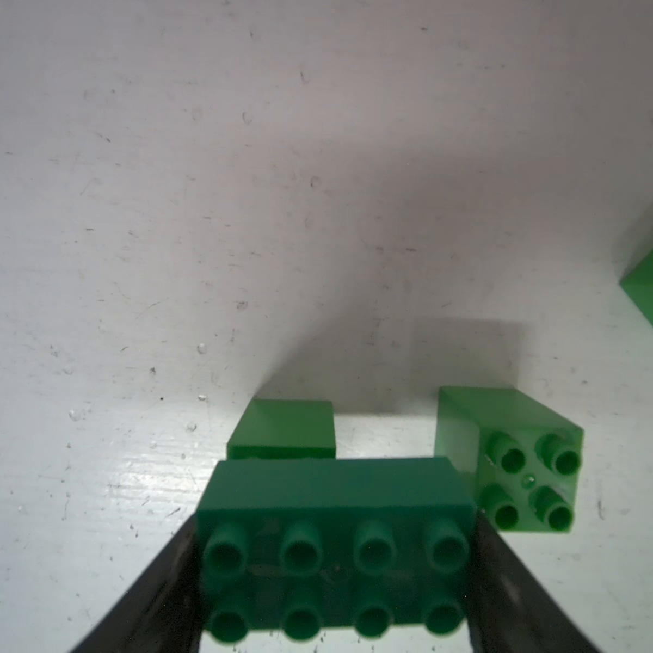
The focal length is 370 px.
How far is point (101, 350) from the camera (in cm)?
13.5
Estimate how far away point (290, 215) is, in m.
0.133
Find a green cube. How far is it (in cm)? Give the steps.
Location: (283, 429)
Edges: (235, 429), (334, 428)
Apparent span = √((334 − 235)² + (429 − 428)²) = 99 px
Real span ≈ 3.2 cm
Distance = focal length × real span ÷ apparent span = 370 × 3.2 ÷ 99 = 12.0 cm
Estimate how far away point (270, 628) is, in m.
0.082
